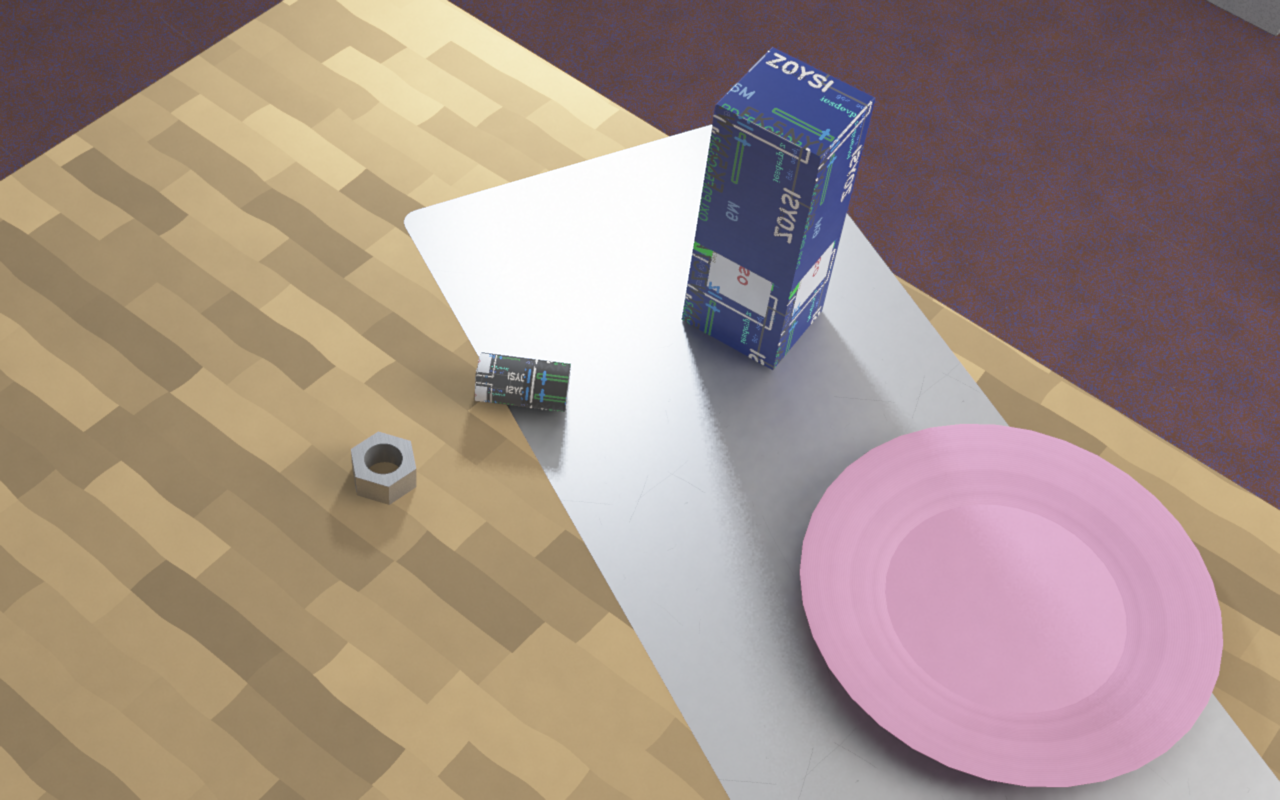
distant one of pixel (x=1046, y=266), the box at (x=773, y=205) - pixel (x=1046, y=266)
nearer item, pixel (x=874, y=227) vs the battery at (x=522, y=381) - the battery at (x=522, y=381)
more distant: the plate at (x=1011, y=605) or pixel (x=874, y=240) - pixel (x=874, y=240)
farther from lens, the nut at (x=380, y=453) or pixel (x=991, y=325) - pixel (x=991, y=325)
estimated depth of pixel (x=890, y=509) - 1182 mm
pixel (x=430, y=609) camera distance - 1116 mm
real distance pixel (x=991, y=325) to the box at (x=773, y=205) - 1403 mm
